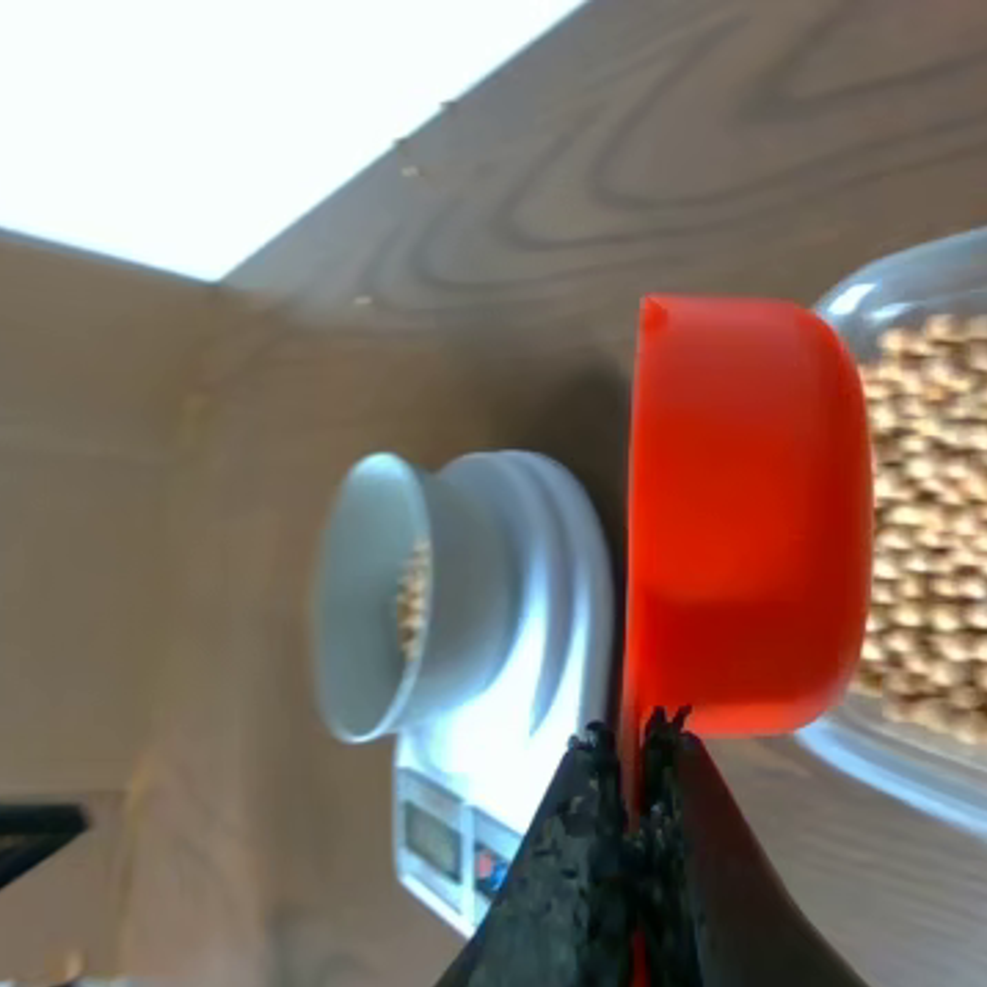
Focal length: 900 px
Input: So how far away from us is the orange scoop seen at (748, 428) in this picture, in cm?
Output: around 10.3 cm
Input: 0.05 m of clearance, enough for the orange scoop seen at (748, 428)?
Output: yes
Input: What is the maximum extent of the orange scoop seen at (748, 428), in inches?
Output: around 2.1 in
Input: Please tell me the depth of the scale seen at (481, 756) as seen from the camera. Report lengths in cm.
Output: around 38.7 cm
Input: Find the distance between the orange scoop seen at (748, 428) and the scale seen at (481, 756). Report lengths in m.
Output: around 0.317 m
